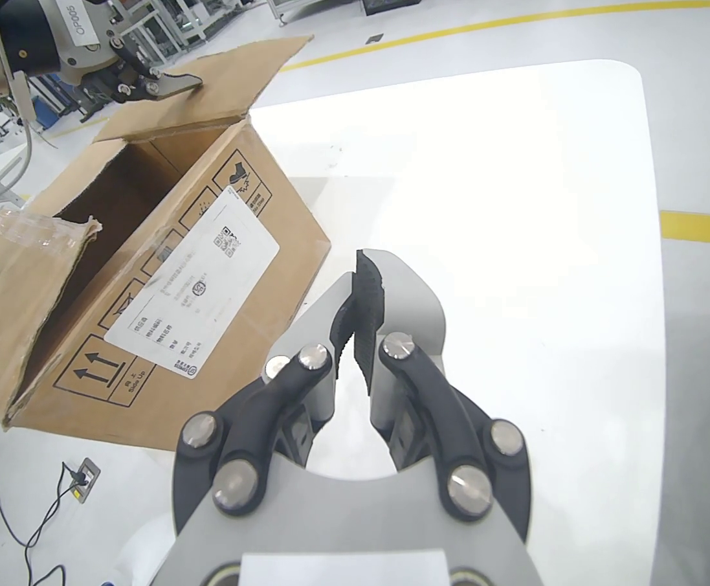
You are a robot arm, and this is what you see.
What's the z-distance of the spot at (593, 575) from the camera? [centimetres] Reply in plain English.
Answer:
15.9 centimeters or so.
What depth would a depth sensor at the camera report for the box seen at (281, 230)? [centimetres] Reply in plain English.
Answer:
28.3 centimeters or so.
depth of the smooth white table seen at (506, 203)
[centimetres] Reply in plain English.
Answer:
It's roughly 29.4 centimeters from the lens.
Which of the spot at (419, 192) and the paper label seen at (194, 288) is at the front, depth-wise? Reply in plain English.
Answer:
That's the paper label seen at (194, 288).
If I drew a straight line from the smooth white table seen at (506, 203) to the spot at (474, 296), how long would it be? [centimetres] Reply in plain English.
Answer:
I'd say 10.6 centimeters.
